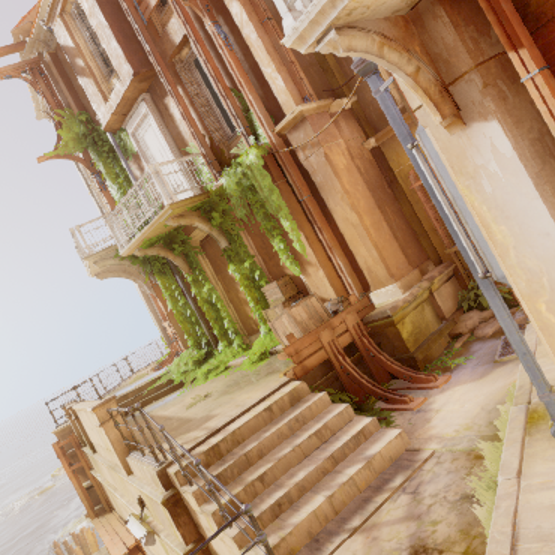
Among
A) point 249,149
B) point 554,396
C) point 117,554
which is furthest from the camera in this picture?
point 117,554

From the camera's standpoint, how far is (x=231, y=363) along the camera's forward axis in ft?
45.1

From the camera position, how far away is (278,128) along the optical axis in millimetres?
10396

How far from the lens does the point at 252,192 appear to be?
1167 cm

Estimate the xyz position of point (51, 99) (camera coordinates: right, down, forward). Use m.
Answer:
(-8.06, -6.33, 16.49)

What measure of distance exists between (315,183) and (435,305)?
368cm

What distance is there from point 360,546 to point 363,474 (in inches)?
45.5

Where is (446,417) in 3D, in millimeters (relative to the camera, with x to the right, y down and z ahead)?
(2427, 2032, 7185)

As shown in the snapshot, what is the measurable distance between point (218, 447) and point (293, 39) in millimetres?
5972

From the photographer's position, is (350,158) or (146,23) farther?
(146,23)

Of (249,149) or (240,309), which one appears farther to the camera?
(240,309)

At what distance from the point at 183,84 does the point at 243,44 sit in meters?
2.58

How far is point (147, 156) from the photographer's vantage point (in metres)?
14.7

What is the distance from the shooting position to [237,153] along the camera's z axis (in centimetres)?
1234

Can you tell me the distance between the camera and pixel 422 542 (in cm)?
497

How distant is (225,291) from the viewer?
14.8 m

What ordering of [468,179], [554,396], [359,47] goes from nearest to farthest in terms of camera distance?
[359,47] → [468,179] → [554,396]

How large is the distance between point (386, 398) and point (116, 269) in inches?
529

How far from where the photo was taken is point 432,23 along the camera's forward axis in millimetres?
4108

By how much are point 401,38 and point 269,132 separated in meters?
7.03

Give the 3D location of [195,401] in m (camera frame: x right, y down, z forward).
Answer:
(-1.95, 2.89, 11.19)

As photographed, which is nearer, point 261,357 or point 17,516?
point 261,357

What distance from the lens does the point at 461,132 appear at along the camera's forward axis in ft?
14.2
